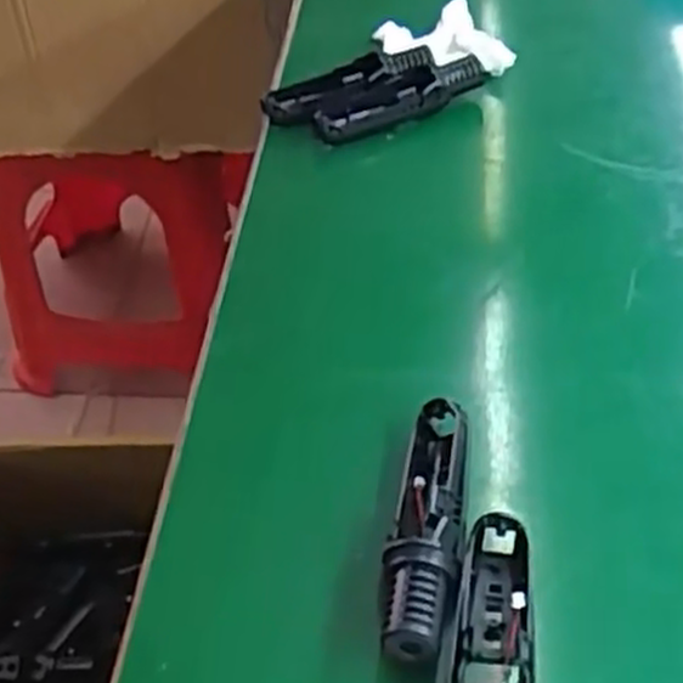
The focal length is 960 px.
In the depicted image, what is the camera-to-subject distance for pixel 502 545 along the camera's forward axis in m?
0.402

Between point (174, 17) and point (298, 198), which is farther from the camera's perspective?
point (174, 17)

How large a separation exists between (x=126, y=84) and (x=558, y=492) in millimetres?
819

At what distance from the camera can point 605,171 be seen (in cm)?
59.4

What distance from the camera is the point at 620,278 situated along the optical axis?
52.6 centimetres

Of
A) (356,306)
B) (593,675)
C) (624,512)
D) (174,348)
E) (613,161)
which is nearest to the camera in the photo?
(593,675)

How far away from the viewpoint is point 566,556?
0.414 m

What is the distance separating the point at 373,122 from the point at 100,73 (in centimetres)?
55.0

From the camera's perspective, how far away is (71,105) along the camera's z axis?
1099 mm

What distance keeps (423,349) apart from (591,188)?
171 millimetres

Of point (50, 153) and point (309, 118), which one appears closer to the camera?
point (309, 118)

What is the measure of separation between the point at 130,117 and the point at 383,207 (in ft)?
1.958

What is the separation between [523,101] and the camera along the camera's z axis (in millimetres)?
686

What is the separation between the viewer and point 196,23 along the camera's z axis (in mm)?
1046

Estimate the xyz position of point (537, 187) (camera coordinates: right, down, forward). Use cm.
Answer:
(12.0, -9.5, 58.8)

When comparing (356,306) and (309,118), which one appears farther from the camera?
(309,118)

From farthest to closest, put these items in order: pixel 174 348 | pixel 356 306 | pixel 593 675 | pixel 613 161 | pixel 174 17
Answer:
pixel 174 348 > pixel 174 17 > pixel 613 161 > pixel 356 306 > pixel 593 675

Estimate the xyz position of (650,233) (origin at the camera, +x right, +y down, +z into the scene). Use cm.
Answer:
(17.7, -6.2, 54.9)

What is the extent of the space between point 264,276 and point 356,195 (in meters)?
0.097

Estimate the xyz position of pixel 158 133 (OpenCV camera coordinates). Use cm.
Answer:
(-21.1, -24.2, 110.5)

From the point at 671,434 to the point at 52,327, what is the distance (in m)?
1.159

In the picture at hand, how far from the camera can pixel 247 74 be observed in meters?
1.061

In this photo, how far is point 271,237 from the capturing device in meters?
0.588
